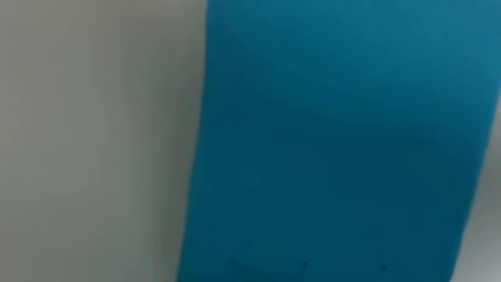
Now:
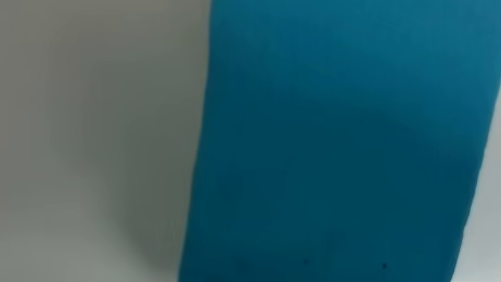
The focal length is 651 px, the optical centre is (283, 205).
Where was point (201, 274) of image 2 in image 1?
moved
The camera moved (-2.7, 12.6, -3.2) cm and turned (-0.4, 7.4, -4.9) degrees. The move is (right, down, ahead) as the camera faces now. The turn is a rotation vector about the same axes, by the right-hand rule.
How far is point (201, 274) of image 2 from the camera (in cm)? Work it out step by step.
Match in image 1: it moved, so can't triangulate
Depth ≈ 11.2 cm
